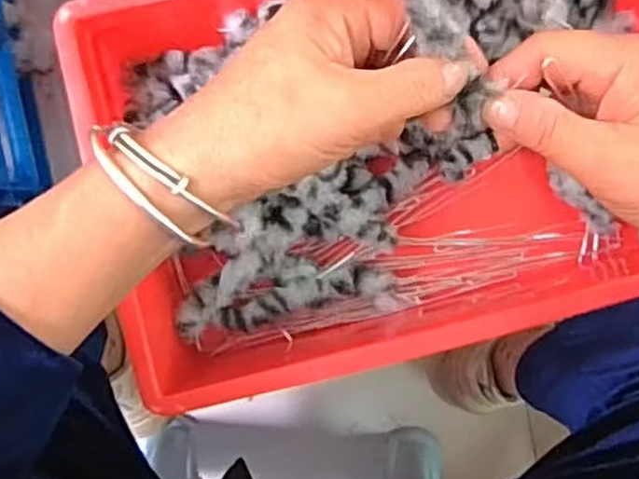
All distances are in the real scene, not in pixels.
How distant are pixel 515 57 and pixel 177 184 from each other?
0.505 ft

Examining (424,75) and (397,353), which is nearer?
(424,75)

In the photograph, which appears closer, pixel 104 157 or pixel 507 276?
pixel 104 157

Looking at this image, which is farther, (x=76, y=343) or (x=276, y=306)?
(x=276, y=306)

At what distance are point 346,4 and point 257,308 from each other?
0.771 feet

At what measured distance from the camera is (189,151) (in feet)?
0.90

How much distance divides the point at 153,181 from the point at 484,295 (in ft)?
0.93

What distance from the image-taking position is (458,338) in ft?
1.32

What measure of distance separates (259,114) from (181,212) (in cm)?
5.0

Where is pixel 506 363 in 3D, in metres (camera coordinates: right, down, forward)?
(0.193, 0.128, 0.719)

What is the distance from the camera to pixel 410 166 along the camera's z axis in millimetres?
477

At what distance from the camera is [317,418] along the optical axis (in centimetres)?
84.1

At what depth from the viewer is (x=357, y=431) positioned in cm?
83.7

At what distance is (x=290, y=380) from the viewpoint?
1.366ft

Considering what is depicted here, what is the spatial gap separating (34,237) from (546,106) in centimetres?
21.1

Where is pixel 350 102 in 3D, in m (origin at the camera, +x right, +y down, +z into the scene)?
(0.012, -0.053, 0.272)

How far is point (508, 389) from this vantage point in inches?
28.14

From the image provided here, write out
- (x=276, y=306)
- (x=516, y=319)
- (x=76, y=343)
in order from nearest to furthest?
(x=76, y=343) < (x=516, y=319) < (x=276, y=306)

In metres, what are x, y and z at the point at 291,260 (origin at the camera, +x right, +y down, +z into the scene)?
(-0.018, 0.014, 0.479)

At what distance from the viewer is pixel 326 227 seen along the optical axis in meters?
0.47

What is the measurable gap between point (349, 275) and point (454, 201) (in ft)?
0.31

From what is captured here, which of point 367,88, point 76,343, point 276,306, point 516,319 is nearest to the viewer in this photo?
point 367,88

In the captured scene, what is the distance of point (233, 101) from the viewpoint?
27.3 centimetres
